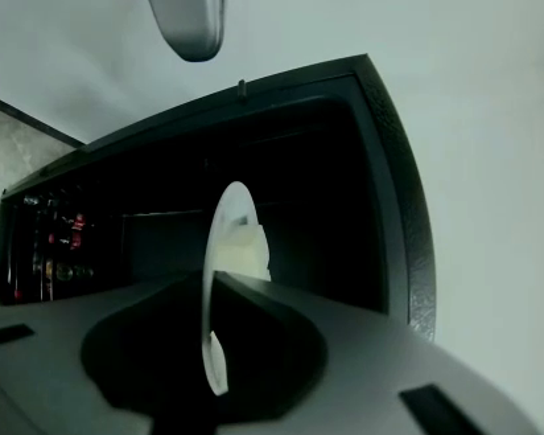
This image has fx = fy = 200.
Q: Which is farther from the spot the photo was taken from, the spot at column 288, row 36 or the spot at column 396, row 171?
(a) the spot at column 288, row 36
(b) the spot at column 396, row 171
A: (a) the spot at column 288, row 36
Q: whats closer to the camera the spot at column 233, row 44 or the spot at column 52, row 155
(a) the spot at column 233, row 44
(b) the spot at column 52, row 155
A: (a) the spot at column 233, row 44
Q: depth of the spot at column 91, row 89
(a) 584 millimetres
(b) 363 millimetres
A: (b) 363 millimetres
